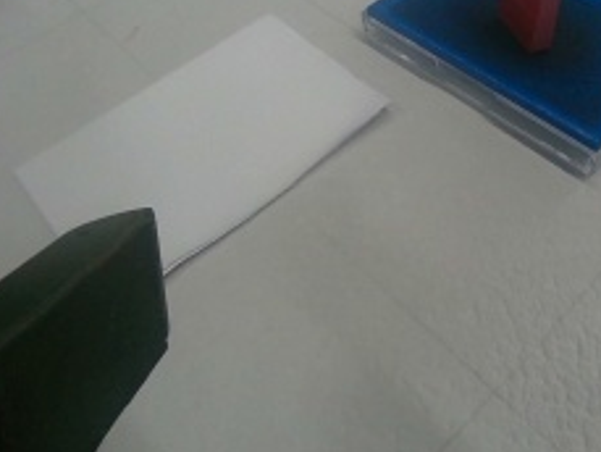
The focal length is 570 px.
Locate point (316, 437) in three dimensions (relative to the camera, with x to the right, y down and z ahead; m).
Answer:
(0.006, 0.069, 0.192)

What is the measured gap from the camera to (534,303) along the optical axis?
7.77 inches

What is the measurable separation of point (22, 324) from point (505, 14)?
0.247m

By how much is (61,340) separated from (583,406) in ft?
0.543

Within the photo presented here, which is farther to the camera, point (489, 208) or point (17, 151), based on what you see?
point (17, 151)

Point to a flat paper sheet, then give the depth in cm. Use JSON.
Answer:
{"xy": [206, 135], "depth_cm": 27.3}

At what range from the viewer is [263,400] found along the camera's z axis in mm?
202

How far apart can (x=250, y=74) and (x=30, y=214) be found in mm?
117

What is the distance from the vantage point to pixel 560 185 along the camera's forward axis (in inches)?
8.66

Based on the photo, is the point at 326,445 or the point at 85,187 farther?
the point at 85,187

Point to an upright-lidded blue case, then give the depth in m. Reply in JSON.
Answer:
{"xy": [547, 51], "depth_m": 0.239}

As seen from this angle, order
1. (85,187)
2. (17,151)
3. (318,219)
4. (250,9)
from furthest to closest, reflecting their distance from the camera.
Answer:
(250,9)
(17,151)
(85,187)
(318,219)

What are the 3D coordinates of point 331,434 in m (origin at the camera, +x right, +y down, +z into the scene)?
(0.011, 0.068, 0.191)

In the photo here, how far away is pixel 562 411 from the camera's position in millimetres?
177

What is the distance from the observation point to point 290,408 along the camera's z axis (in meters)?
0.199

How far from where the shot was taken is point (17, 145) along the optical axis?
0.295m

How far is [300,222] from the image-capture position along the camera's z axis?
236 mm

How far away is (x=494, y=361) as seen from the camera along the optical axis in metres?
0.191

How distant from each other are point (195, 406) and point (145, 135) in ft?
0.436
